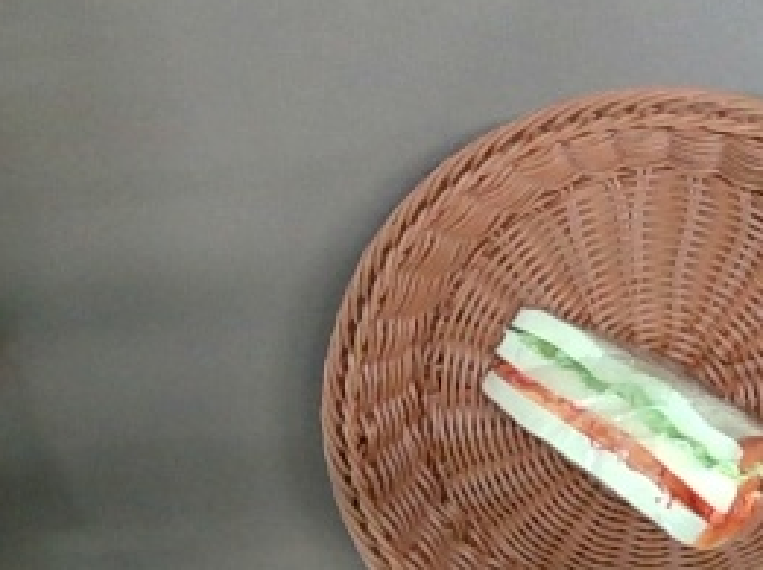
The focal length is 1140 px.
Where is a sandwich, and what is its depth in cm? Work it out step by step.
Pixel: (635, 428)
Edges: (600, 480), (675, 375)
Span in the image = sqrt((675 - 600)^2 + (480 - 375)^2) = 129 px
Actual span ≈ 5.2 cm
Depth = focal length * actual span / span in the image = 1140 * 5.2 / 129 = 46.0 cm
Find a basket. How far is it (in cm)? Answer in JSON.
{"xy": [457, 498], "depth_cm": 55.7}
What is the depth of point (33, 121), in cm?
53.4
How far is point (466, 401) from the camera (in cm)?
54.5
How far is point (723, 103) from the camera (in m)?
0.467
